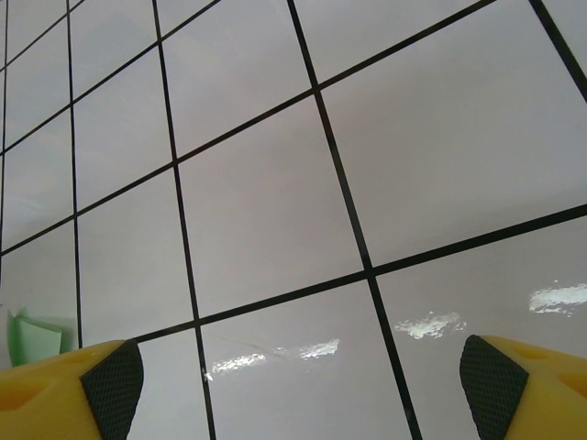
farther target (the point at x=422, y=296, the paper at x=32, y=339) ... the paper at x=32, y=339
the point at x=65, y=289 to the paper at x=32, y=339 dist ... 0.048 m
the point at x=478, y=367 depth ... 0.085 m
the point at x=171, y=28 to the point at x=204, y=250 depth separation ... 0.050 m
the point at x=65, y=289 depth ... 0.255 m
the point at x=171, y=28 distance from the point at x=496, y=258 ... 0.253 m
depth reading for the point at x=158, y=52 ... 0.257 m
